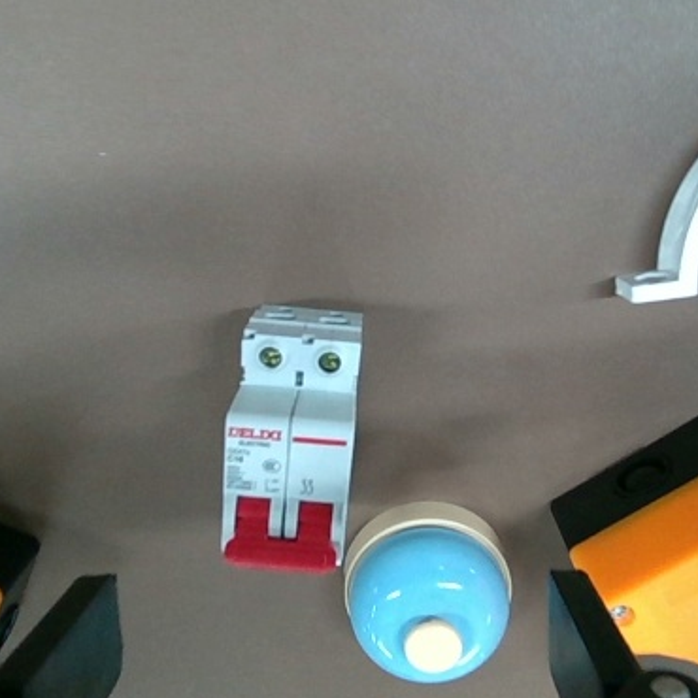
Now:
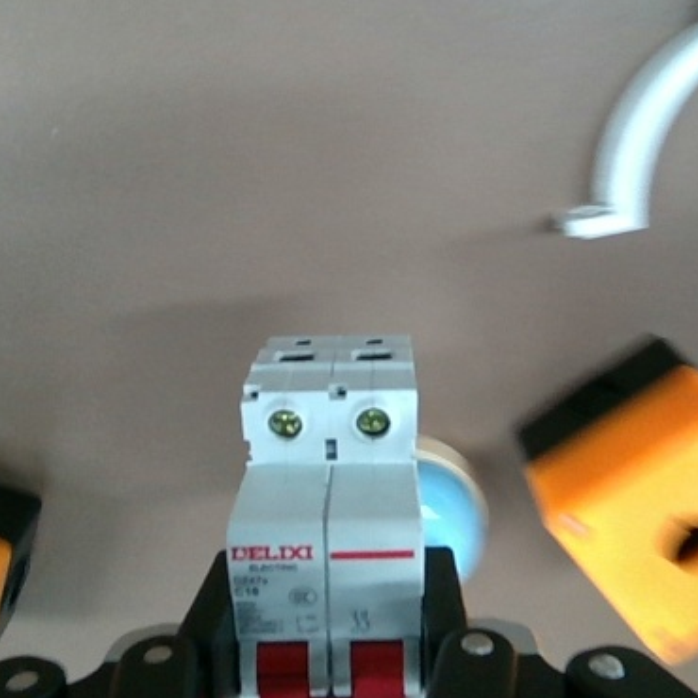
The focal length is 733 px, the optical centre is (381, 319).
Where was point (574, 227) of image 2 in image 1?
[631, 292]
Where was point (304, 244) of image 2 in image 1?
[347, 290]
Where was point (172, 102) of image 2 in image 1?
[226, 134]
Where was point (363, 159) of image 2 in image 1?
[416, 207]
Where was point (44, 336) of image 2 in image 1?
[64, 367]
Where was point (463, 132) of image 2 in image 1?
[521, 187]
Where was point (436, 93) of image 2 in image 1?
[497, 145]
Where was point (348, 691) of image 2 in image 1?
moved
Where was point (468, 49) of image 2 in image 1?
[533, 104]
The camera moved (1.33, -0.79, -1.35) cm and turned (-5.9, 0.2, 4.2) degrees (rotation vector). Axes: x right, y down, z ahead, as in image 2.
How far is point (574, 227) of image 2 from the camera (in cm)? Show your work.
In image 1: (631, 292)
Lens distortion: small
Without the rotation = (631, 292) rotated by (5.9, -0.2, -4.2) degrees = (625, 198)
Shift in x = 625 − 574 = 51 px
Pixels from centre = 625 − 381 = 244 px
Depth = (focal length × move right − pixels from centre × move ahead) / shift = (733 × 1.33 − 244 × (-1.35)) / 51 = (974.89 − (-329.4)) / 51 = 1304.29 / 51 = 25.6 cm
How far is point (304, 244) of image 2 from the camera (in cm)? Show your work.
In image 1: (347, 290)
Lens distortion: small
Without the rotation = (347, 290) rotated by (5.9, -0.2, -4.2) degrees = (339, 217)
Shift in x = 339 − 304 = 35 px
Pixels from centre = 339 − 381 = -42 px
Depth = (focal length × move right − pixels from centre × move ahead) / shift = (733 × 1.33 − (-42) × (-1.35)) / 35 = (974.89 − 56.7) / 35 = 918.19 / 35 = 26.2 cm
